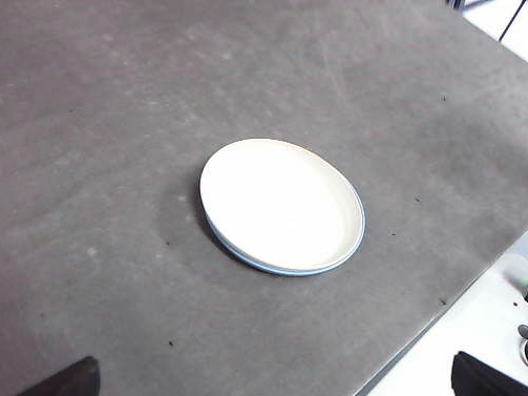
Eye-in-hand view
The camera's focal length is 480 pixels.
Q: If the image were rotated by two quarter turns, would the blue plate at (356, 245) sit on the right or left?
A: Left
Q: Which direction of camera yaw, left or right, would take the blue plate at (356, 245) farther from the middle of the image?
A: Left
